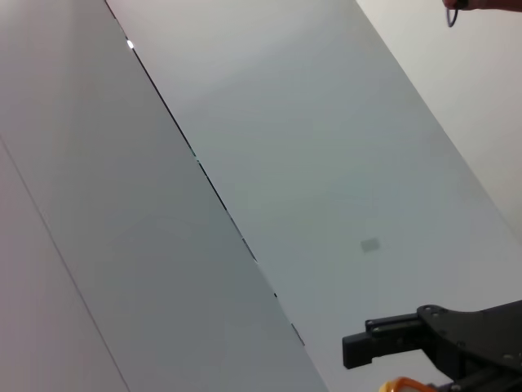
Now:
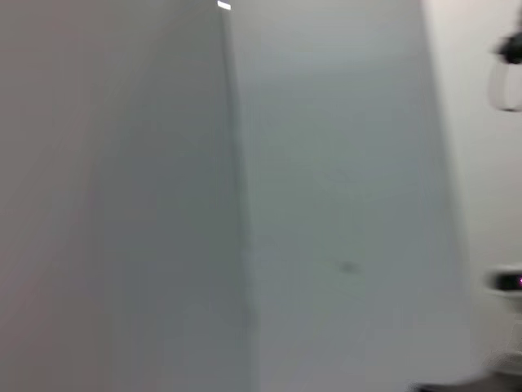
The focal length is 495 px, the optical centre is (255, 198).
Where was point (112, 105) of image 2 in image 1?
[49, 186]
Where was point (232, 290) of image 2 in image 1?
[255, 320]
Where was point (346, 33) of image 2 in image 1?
[260, 17]
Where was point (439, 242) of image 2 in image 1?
[440, 185]
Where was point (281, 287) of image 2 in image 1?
[303, 295]
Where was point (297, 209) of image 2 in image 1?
[285, 211]
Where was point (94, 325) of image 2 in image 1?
out of view
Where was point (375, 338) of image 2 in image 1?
[418, 307]
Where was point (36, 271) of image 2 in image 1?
out of view
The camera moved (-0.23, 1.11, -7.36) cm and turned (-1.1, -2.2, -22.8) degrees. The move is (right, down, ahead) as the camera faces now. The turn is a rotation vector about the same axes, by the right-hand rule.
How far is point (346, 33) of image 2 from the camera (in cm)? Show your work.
Match in image 1: (260, 17)
Lens distortion: small
Corrected for the turn = (260, 17) rotated by (1.1, 2.2, 22.8) degrees = (351, 26)
Parallax in y = 26 − 33 = -7 px, too small to triangulate
Estimated depth ≈ 96.6 cm
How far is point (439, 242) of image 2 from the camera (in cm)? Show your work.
Match in image 1: (440, 185)
Lens distortion: small
Corrected for the turn = (440, 185) rotated by (1.1, 2.2, 22.8) degrees = (454, 253)
Parallax in x = 454 − 439 = 15 px
Pixels from centre = 454 − 255 = 199 px
Depth = (focal length × move right − pixels from centre × move ahead) ÷ parallax = (495 × (-0.23) − 199 × (-7.36)) ÷ 15 = (-113.85 − (-1464.64)) ÷ 15 = 1350.79 ÷ 15 = 90.1 cm
